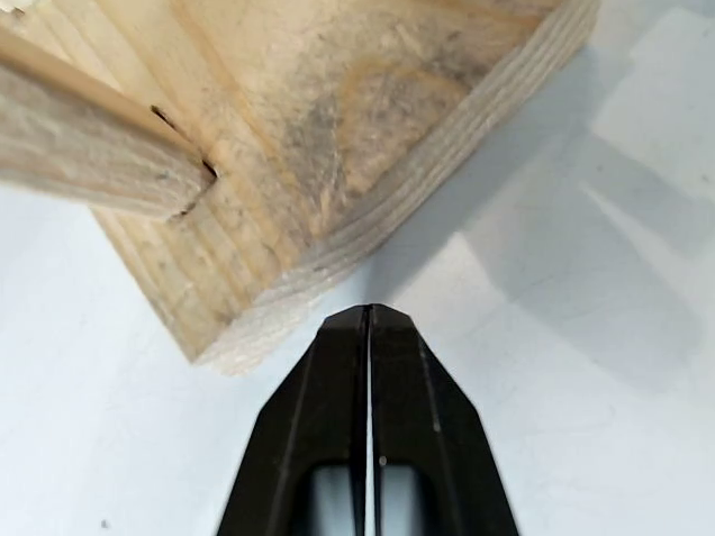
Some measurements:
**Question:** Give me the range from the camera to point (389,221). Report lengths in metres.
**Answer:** Maybe 0.104 metres.

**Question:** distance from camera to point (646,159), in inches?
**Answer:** Roughly 4.0 inches from the viewpoint.

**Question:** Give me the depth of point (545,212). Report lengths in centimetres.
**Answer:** Its depth is about 10.5 centimetres.

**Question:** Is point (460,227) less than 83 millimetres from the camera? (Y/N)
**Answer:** N

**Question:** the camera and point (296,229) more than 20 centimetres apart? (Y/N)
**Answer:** N

